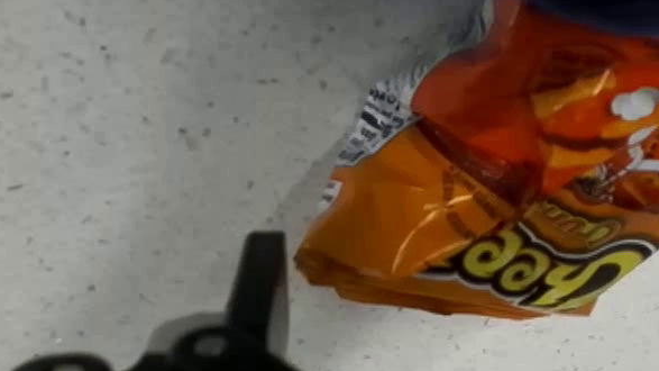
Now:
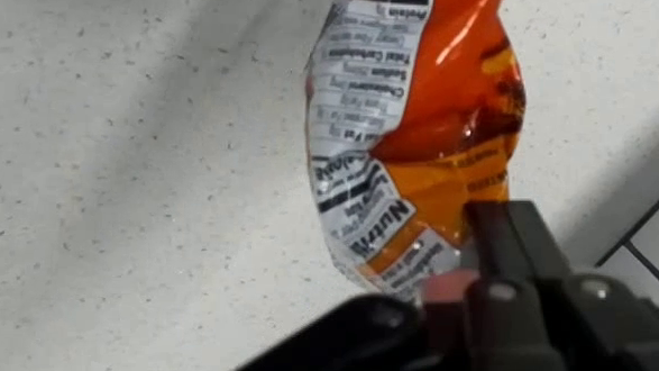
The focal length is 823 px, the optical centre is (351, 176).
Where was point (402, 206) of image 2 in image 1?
moved
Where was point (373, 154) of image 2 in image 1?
moved
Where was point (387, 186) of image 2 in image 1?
moved
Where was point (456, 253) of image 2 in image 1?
moved
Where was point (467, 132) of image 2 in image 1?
moved
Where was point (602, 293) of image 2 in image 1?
on the gripper
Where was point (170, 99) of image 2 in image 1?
hidden
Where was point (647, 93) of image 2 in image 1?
out of view
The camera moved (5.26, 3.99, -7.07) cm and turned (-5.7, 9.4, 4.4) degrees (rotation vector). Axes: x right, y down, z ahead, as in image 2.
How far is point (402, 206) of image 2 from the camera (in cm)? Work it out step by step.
In image 1: it moved, so can't triangulate
Estimated depth: about 17.5 cm
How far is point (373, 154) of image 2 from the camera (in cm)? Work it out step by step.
In image 1: it moved, so can't triangulate
Estimated depth: about 17.4 cm
